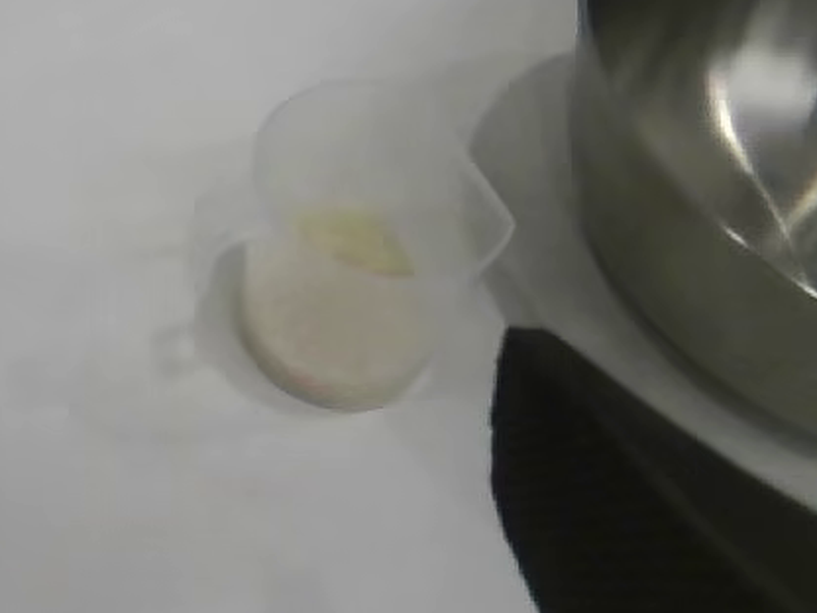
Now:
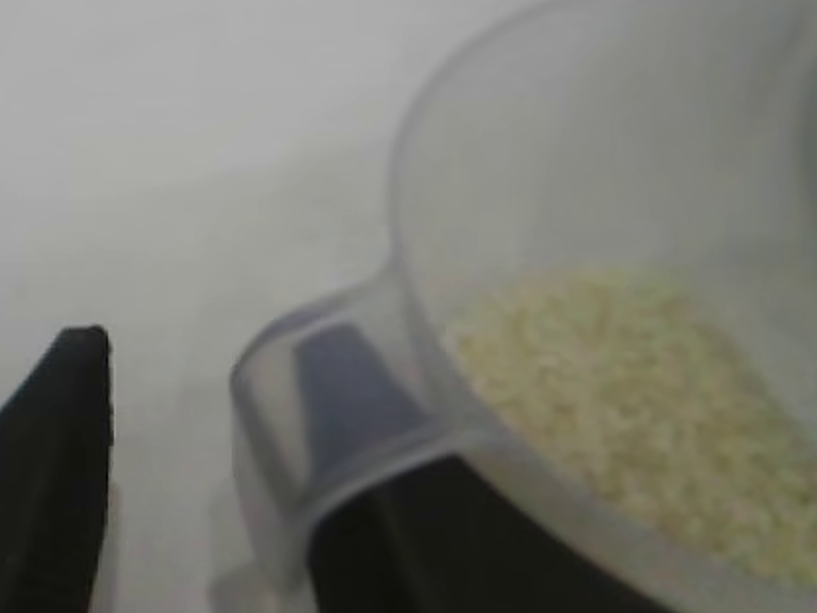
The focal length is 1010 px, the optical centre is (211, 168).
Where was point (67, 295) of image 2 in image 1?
[78, 198]
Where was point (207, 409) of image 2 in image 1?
[151, 260]
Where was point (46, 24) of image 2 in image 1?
[62, 43]
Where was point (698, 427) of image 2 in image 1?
[375, 273]
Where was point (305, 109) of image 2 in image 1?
[213, 113]
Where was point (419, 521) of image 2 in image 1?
on the gripper
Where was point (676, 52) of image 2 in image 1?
[420, 105]
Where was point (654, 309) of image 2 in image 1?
[367, 224]
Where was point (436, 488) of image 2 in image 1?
on the gripper
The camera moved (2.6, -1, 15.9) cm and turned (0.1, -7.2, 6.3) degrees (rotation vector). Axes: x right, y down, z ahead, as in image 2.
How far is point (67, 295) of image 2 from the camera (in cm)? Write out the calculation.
Same point in image 1: (78, 198)
Lens distortion: small
With the camera's turn undone = (78, 198) rotated by (-0.1, 7.2, -6.3) degrees = (210, 207)
Disparity in x = 210 - 67 = 143 px
Pixels from centre = 210 - 211 = -1 px
Depth = (focal length · move right - pixels from centre · move ahead) / disparity = (1010 · 2.6 - (-1) · 15.9) / 143 = (2626 - (-15.9)) / 143 = 2641.9 / 143 = 18.5 cm
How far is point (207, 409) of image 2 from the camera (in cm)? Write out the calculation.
Same point in image 1: (151, 260)
Lens distortion: small
With the camera's turn undone = (151, 260) rotated by (-0.1, 7.2, -6.3) degrees = (288, 261)
Disparity in y = 261 - 409 = -148 px
Pixels from centre = 261 - 168 = 93 px
Depth = (focal length · move down - pixels from centre · move ahead) / disparity = (1010 · (-1) - 93 · 15.9) / (-148) = (-1010 - 1478.7) / (-148) = -2488.7 / (-148) = 16.8 cm
